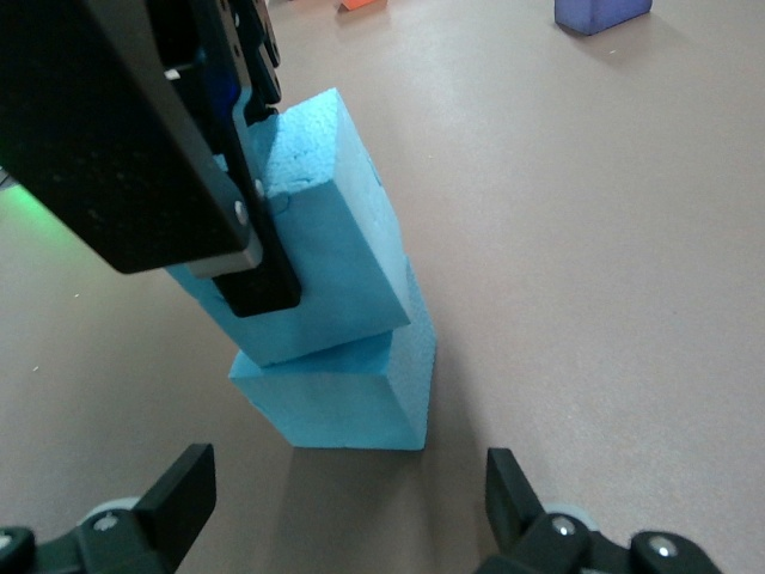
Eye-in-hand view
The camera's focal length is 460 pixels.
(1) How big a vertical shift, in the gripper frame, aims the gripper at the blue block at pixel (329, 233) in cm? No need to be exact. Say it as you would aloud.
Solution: Eight centimetres up
